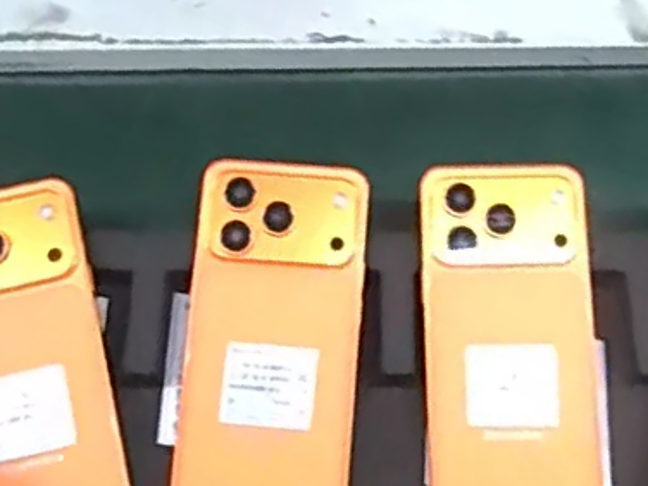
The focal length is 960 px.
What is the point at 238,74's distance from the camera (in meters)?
0.508

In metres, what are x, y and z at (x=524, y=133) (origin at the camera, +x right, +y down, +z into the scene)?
(0.107, -0.058, 0.508)

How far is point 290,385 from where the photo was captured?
428mm

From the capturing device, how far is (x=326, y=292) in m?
0.439

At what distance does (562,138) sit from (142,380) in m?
0.249

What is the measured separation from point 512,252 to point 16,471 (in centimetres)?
23.7

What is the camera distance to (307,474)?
422mm

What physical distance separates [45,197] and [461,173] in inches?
7.50

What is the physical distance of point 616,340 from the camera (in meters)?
0.438

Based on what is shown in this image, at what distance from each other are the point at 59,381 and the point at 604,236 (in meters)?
0.258

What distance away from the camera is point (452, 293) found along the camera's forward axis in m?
0.436

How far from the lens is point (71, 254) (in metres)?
0.444

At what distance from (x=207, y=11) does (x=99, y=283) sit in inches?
6.52

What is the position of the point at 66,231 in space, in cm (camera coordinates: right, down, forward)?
(-11.7, -0.5, 44.6)

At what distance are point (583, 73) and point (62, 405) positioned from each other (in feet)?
1.034

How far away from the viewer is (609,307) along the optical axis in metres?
0.442

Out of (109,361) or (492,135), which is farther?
(492,135)

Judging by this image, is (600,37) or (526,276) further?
(600,37)

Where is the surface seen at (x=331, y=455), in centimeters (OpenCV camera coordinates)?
(0.4, 9.3, 42.3)

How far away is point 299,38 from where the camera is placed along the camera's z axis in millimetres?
511

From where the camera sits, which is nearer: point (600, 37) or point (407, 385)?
point (407, 385)
